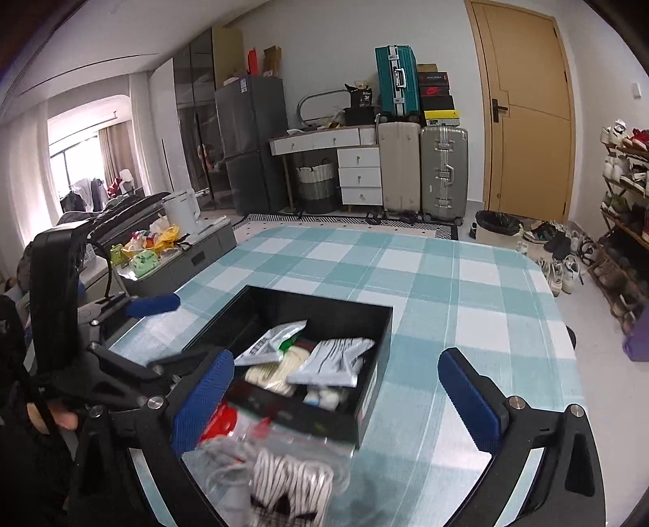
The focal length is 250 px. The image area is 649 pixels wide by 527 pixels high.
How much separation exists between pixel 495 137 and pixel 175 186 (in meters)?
3.759

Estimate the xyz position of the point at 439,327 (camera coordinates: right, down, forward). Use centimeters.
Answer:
(13.2, 6.0, 30.0)

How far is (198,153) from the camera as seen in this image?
2.346 m

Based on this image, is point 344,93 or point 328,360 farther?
point 344,93

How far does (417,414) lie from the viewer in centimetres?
20.5

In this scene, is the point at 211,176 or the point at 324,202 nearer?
the point at 324,202

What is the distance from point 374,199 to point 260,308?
1.765 m

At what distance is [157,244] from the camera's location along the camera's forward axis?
81.5 cm

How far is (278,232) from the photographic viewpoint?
0.641 metres

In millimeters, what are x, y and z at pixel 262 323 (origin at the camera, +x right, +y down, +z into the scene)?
(-97, 55, 313)

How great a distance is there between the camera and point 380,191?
1822 millimetres

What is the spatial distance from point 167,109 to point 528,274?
3742mm

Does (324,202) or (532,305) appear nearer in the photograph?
(532,305)

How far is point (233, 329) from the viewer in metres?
0.269

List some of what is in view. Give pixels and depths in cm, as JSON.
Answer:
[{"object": "checked table", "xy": [445, 292], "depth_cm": 35.8}, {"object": "low grey cabinet", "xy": [182, 260], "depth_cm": 89.1}]

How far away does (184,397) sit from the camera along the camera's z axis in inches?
2.61

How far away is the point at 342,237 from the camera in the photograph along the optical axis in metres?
0.567

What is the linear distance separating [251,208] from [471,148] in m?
2.185
